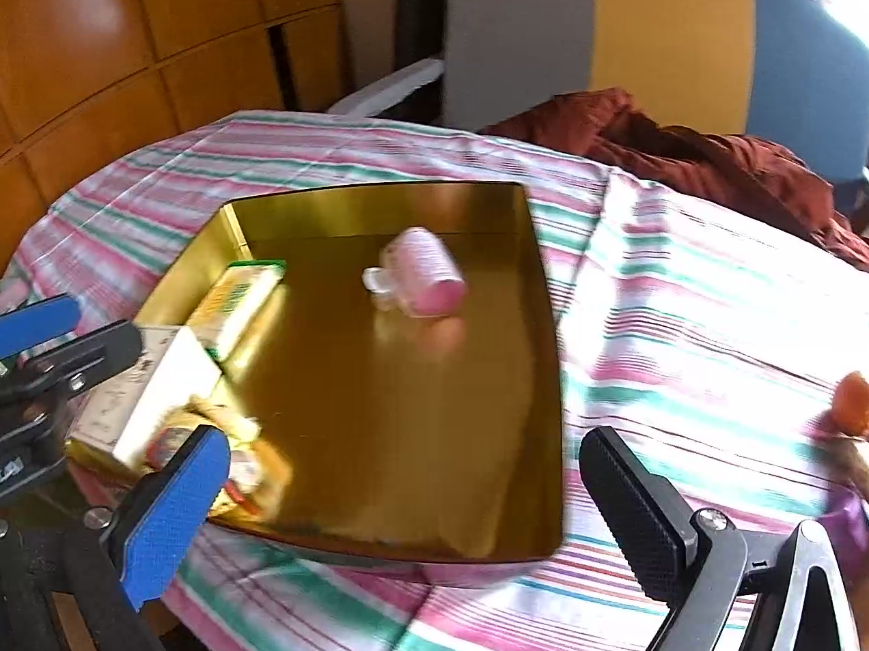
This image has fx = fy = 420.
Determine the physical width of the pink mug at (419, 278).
6.5 cm
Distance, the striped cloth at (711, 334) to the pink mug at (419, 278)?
22.9 cm
